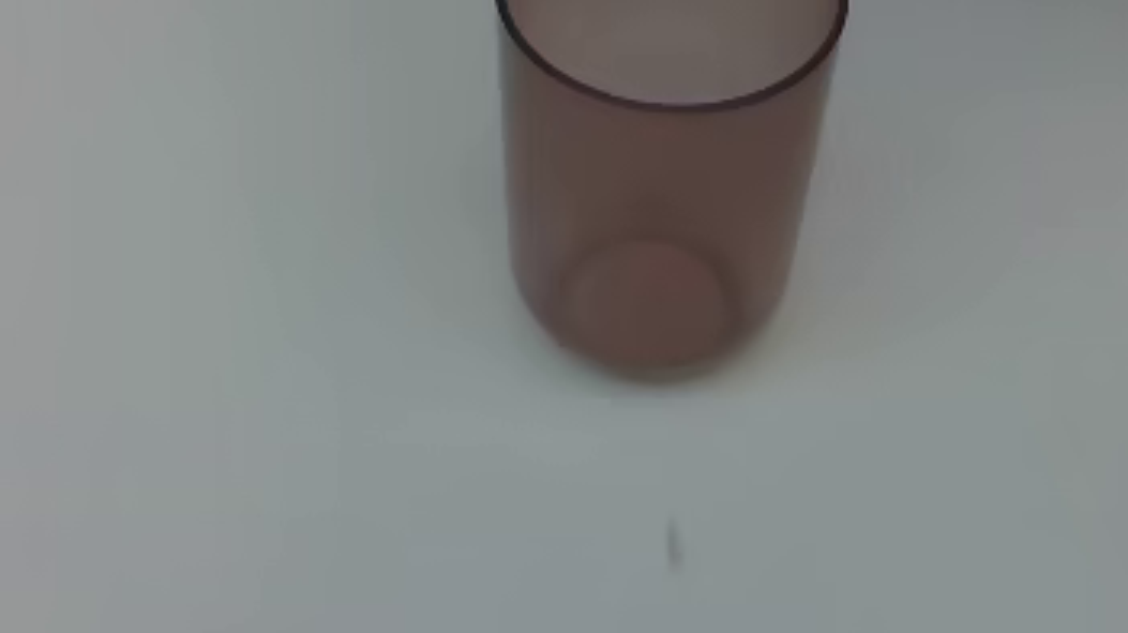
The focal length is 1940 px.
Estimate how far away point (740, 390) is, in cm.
43.5
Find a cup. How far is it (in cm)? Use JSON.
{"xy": [670, 1], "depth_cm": 39.8}
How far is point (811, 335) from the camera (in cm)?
44.5
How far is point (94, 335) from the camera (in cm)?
43.6
